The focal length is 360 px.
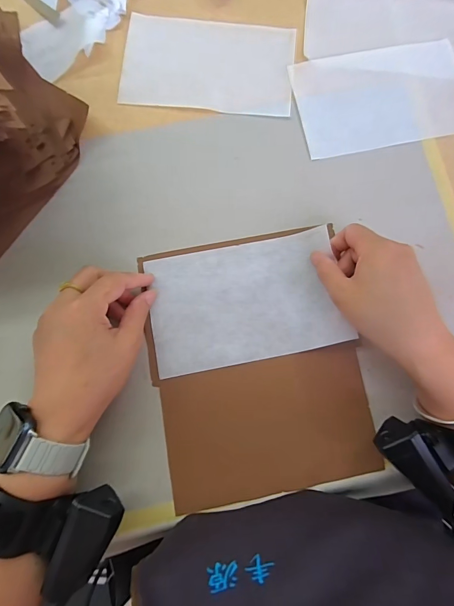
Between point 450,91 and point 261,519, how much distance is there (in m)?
0.435

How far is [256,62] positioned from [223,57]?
3.6cm

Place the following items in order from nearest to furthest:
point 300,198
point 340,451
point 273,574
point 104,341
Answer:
point 273,574 → point 104,341 → point 340,451 → point 300,198

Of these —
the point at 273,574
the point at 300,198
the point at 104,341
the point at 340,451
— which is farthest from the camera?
the point at 300,198

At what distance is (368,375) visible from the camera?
32.1 cm

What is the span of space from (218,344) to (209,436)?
80 mm

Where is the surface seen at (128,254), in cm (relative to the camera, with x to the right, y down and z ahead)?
(-9.5, -4.7, 35.0)

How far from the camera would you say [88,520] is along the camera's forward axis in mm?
255

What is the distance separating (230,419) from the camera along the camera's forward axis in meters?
0.319

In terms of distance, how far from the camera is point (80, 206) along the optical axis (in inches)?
14.11

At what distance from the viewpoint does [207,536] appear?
24.2 cm

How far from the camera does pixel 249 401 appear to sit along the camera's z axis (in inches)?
12.67

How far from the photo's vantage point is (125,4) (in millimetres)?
382

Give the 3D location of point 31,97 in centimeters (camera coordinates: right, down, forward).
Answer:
(-19.4, -20.5, 36.4)

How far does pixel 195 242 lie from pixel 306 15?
284mm

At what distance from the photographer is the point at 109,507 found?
0.263 m

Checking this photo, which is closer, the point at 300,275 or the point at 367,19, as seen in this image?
the point at 300,275

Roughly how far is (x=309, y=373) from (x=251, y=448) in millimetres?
82

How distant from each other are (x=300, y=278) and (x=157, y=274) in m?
0.135

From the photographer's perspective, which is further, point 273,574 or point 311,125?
point 311,125

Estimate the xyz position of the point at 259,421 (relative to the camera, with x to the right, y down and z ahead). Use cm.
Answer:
(2.9, 10.5, 31.8)

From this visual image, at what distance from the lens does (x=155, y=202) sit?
0.358 metres

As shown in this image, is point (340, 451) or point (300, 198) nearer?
point (340, 451)
